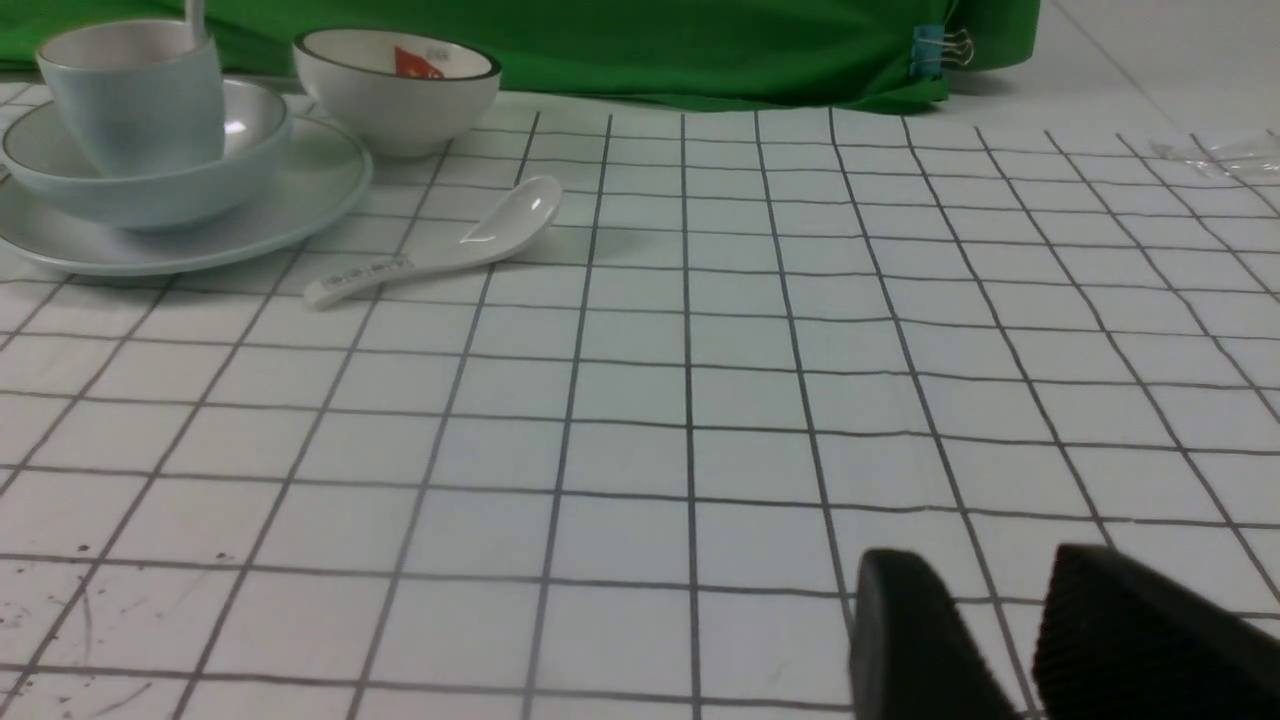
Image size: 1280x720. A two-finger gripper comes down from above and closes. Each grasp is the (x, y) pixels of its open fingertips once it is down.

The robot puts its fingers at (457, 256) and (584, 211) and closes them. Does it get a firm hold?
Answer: No

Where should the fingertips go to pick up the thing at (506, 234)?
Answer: [[429, 249], [466, 285]]

